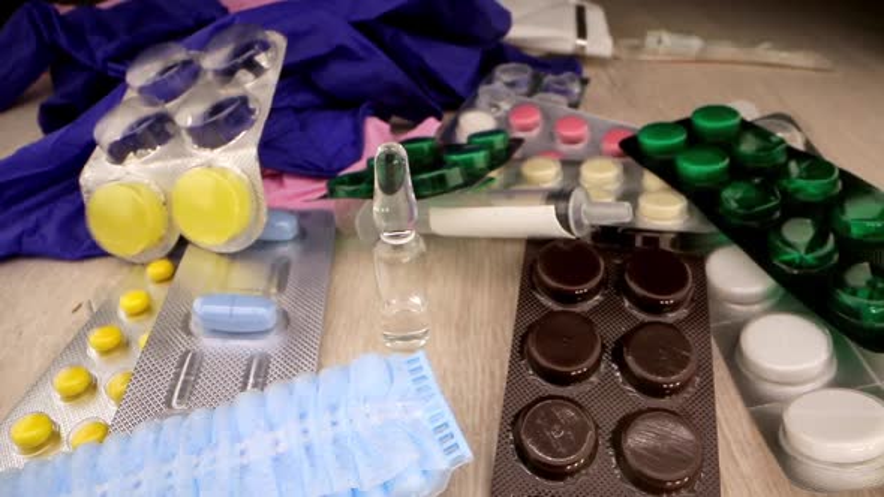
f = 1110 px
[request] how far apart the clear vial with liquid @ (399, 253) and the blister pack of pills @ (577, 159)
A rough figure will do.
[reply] 0.07m
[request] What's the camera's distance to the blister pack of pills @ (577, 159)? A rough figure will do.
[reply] 0.33m
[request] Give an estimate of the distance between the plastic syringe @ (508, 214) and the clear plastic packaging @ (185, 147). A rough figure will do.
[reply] 0.09m
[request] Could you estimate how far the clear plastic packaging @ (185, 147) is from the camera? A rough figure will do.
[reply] 0.32m
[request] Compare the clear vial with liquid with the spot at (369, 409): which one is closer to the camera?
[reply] The spot at (369, 409)
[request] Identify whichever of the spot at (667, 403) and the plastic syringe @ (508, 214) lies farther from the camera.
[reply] The plastic syringe @ (508, 214)
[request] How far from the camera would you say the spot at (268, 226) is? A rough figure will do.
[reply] 0.32m
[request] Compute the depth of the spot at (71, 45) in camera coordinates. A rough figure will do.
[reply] 0.37m
